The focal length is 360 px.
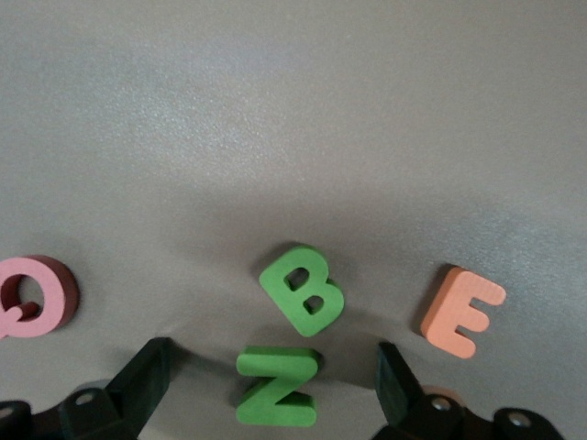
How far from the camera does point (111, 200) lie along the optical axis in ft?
0.45

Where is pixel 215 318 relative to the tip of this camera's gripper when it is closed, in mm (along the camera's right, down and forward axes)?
(-22, -24, -22)

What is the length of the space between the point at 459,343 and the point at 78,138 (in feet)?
0.54

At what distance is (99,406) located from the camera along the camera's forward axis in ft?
0.33

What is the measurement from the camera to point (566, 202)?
0.14 meters

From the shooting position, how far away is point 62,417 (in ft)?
0.32

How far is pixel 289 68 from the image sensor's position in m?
0.13

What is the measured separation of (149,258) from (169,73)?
7.1 cm

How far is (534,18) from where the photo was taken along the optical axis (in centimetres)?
12.9

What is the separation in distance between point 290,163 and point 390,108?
0.04 m

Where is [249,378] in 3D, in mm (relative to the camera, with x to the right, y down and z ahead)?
(-19, 63, 144)

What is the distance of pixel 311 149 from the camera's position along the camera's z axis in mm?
135

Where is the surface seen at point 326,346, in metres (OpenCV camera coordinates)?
(0.012, 0.049, 0.142)

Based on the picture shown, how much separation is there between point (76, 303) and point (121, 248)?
29 mm

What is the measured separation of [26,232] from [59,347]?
0.160 feet

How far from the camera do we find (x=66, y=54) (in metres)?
0.13

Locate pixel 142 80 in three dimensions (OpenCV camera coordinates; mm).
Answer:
(-58, -54, 133)

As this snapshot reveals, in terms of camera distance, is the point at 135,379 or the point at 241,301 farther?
the point at 241,301

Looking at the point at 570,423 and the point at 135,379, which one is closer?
the point at 135,379

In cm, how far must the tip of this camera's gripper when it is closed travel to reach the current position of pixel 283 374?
2.8

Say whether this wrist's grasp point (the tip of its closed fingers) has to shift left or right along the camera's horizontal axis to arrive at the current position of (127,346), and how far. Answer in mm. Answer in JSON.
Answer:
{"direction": "left", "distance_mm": 59}

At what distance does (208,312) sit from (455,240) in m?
0.10

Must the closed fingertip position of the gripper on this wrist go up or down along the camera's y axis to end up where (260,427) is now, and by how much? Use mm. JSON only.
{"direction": "down", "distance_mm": 22}

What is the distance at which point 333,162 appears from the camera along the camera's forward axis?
0.443 ft
